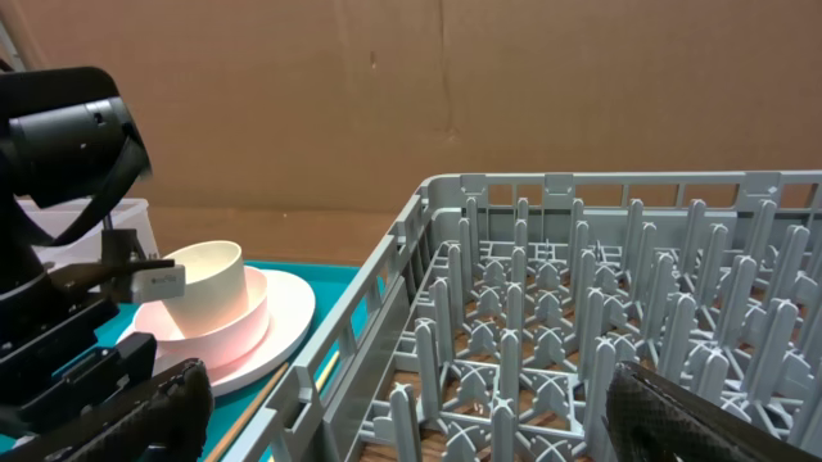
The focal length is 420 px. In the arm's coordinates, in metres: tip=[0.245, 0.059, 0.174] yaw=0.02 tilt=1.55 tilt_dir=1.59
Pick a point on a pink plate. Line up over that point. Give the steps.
Pink plate: at (289, 315)
Where the gripper would land: below the image
Gap right in the image ≈ -0.130 m
Gap up in the image ≈ 0.253 m
Image right, in the arm's axes = (cos(yaw), sin(yaw)) = (cos(0.02), sin(0.02)) = (1.000, 0.020)
Image up, in the arm's axes = (-sin(yaw), cos(yaw)) = (-0.020, 1.000)
Move = gap right × image right + gap up × image up = -0.130 × (1.000, 0.020) + 0.253 × (-0.020, 1.000) = (-0.135, 0.250) m
Target = tip + move = (0.245, 0.059) + (-0.135, 0.250) = (0.110, 0.309) m
Distance to move = √((-0.135)² + 0.250²) = 0.284 m
Lined up before moving (within 0.02 m)? 0.284 ≥ 0.02, so no
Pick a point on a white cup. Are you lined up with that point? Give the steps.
White cup: at (207, 289)
Where the gripper would land: below the image
Gap right in the image ≈ -0.175 m
Gap up in the image ≈ 0.213 m
Image right, in the arm's axes = (cos(yaw), sin(yaw)) = (cos(0.02), sin(0.02)) = (1.000, 0.020)
Image up, in the arm's axes = (-sin(yaw), cos(yaw)) = (-0.020, 1.000)
Move = gap right × image right + gap up × image up = -0.175 × (1.000, 0.020) + 0.213 × (-0.020, 1.000) = (-0.179, 0.209) m
Target = tip + move = (0.245, 0.059) + (-0.179, 0.209) = (0.066, 0.268) m
Distance to move = √((-0.179)² + 0.209²) = 0.275 m
Lined up (within 0.02 m)? 0.275 ≥ 0.02, so no
